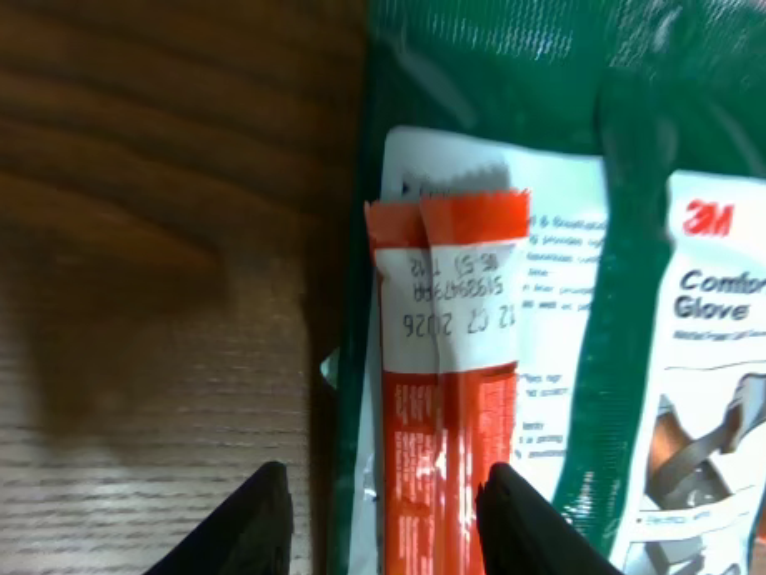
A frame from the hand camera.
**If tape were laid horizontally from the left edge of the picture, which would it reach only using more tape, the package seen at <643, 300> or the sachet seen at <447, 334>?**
The package.

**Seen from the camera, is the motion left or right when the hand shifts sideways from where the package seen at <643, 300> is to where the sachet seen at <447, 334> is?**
Left.

